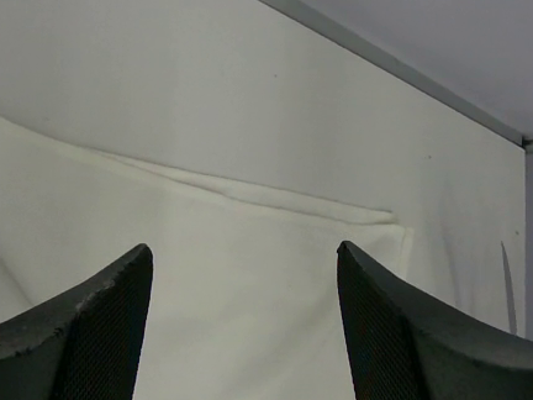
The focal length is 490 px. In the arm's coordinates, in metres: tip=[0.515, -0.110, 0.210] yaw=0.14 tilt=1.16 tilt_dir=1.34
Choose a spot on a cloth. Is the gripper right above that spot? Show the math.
Cloth: pixel (244, 393)
Spot straight below the gripper: (42, 256)
Gap right in the picture ≈ 0.165 m
Gap up in the picture ≈ -0.110 m
Picture right, in the arm's axes = (cos(yaw), sin(yaw)) = (cos(0.14), sin(0.14)) = (0.990, 0.140)
Picture up, in the arm's axes = (-sin(yaw), cos(yaw)) = (-0.140, 0.990)
Move = gap right * picture right + gap up * picture up = 0.165 * (0.990, 0.140) + (-0.110) * (-0.140, 0.990) = (0.179, -0.086) m
Goal = tip + move = (0.515, -0.110) + (0.179, -0.086) = (0.694, -0.196) m
Length of the move = sqrt(0.179^2 + (-0.086)^2) = 0.199 m
Lined up (within 0.02 m)? 0.199 >= 0.02, so no
